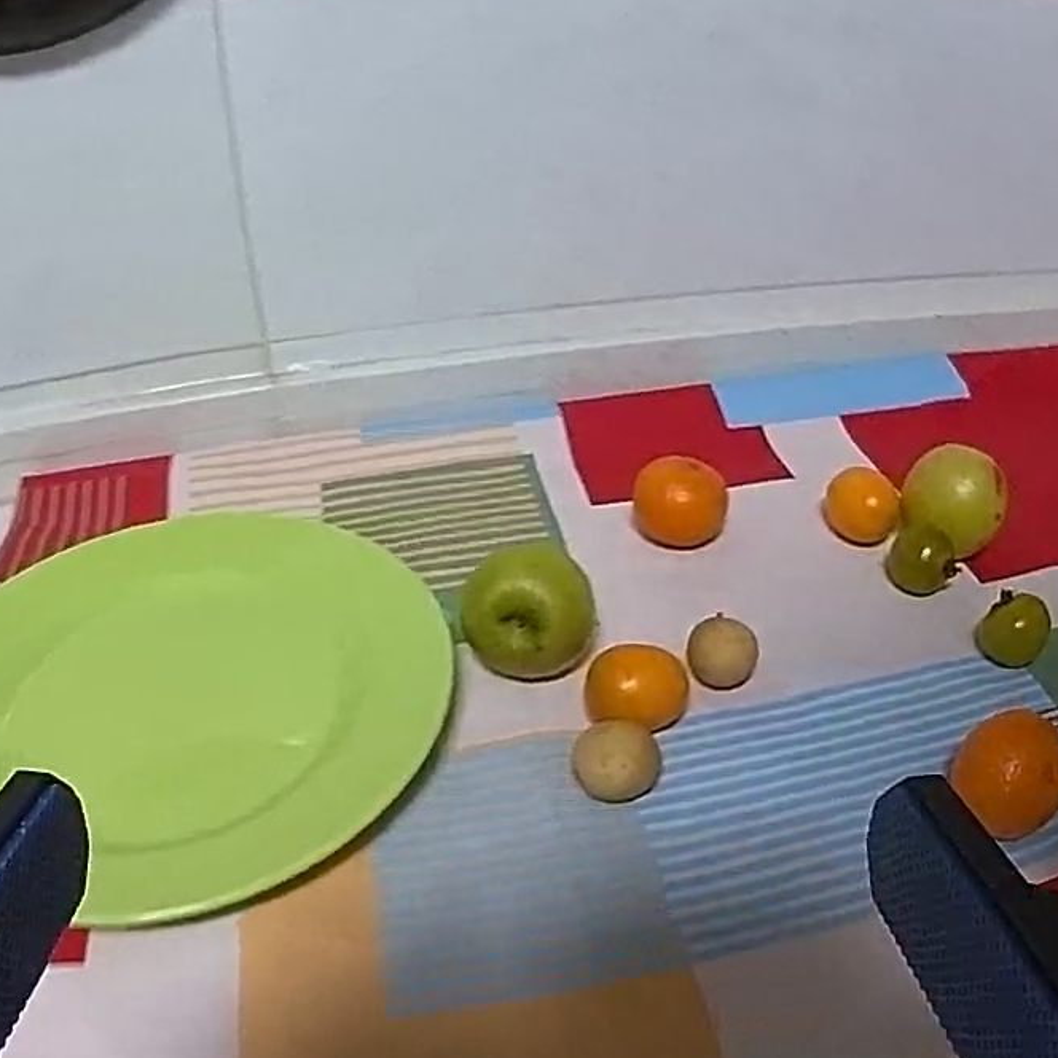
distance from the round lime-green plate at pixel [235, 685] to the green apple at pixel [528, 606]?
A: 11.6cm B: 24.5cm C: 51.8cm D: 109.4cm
A: 11.6cm
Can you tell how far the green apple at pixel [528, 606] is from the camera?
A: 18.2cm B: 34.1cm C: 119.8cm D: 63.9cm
B: 34.1cm
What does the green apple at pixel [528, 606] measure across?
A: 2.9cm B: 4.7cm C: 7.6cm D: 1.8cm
B: 4.7cm
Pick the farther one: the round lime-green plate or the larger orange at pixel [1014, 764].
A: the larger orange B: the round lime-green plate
B: the round lime-green plate
